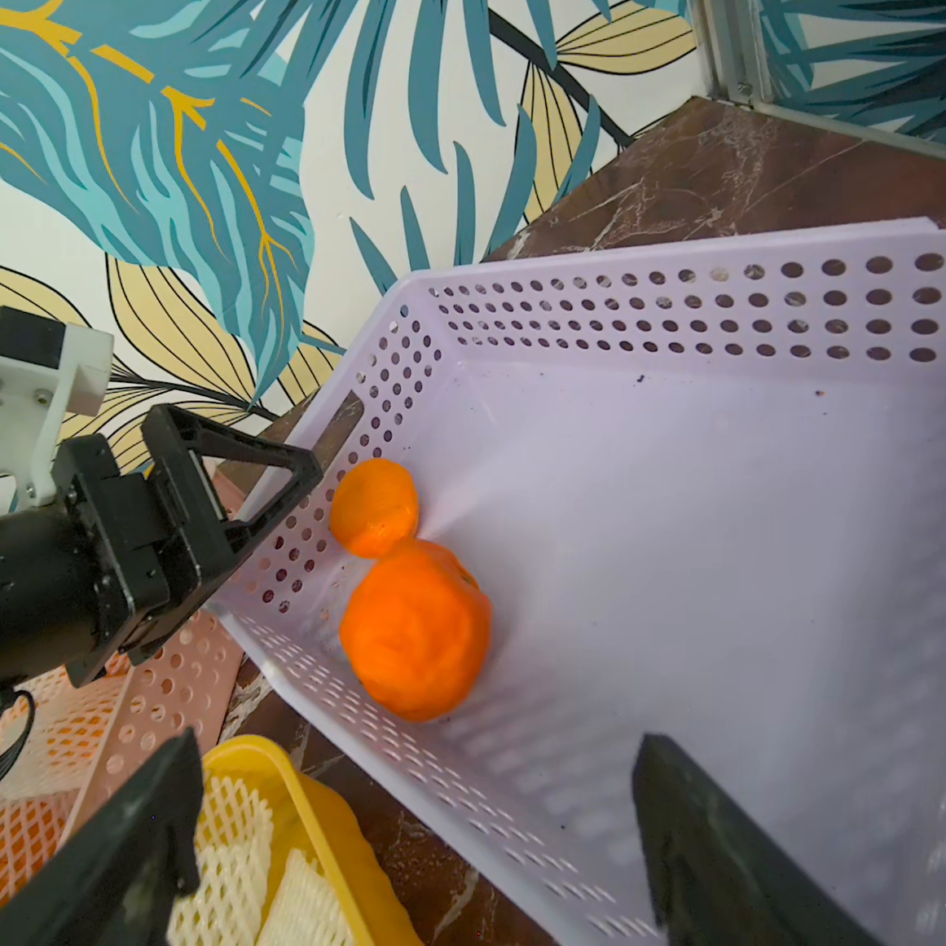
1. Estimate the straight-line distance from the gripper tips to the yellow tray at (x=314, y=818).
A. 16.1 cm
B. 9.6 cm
A
